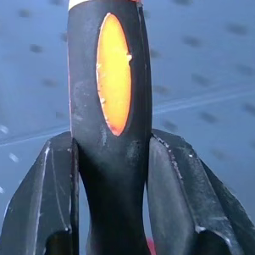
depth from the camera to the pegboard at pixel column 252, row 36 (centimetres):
20.5
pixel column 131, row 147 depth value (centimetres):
9.1
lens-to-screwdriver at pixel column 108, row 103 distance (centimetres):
8.9
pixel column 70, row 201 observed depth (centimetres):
6.9
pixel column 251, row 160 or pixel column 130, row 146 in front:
pixel column 130, row 146
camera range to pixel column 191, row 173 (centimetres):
7.8
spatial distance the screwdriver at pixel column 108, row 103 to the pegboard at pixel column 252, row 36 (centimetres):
14.8
